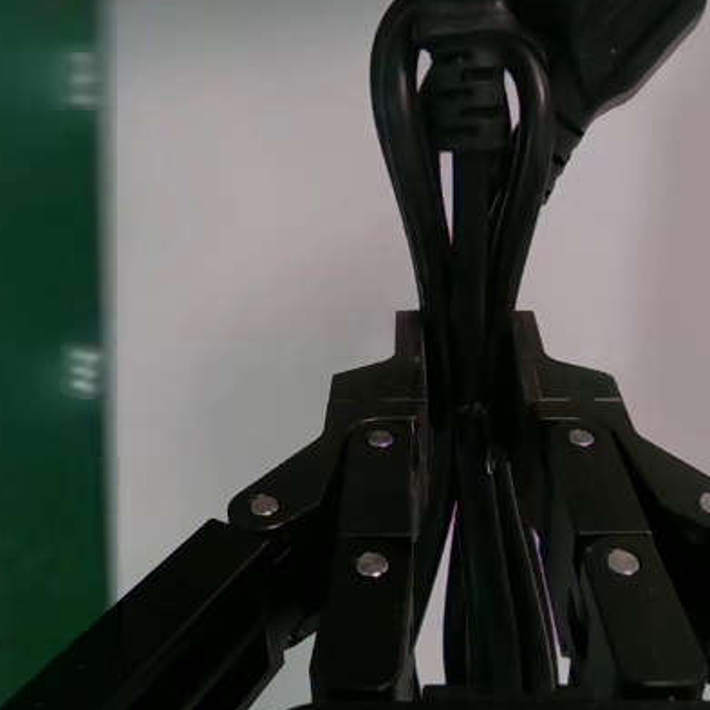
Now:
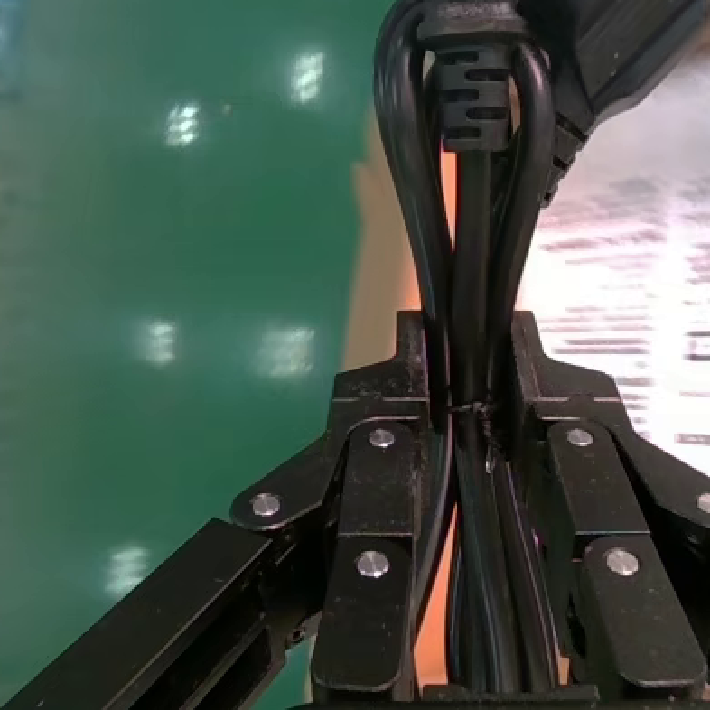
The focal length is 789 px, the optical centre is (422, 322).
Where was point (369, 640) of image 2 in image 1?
on the gripper
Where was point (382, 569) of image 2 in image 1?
on the gripper
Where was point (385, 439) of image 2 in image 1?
on the gripper
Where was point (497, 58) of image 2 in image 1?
moved
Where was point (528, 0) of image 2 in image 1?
moved
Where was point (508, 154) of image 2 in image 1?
on the gripper
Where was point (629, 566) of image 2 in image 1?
on the gripper
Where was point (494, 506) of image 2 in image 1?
moved
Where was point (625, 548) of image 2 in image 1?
on the gripper
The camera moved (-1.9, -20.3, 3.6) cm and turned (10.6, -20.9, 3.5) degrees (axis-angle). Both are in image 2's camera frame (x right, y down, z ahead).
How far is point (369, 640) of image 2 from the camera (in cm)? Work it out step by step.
Same point in image 1: it moves with the camera, so can't triangulate
Depth ≈ 8.2 cm
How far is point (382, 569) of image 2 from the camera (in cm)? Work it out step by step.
Same point in image 1: it moves with the camera, so can't triangulate
Depth ≈ 9.2 cm
